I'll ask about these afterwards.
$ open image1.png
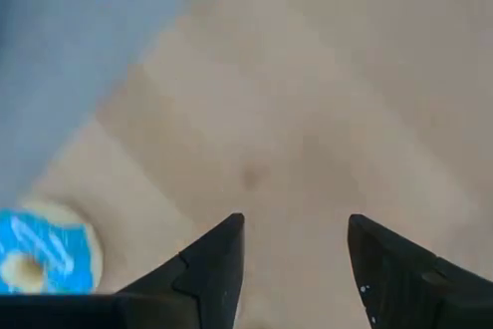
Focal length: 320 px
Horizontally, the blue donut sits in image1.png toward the left.
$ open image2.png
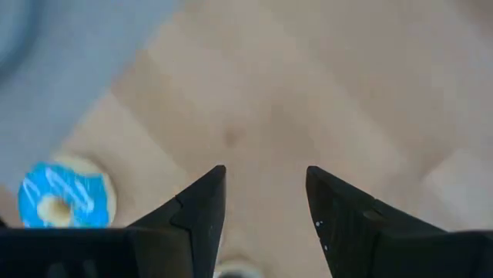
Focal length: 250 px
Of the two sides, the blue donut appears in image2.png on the left.
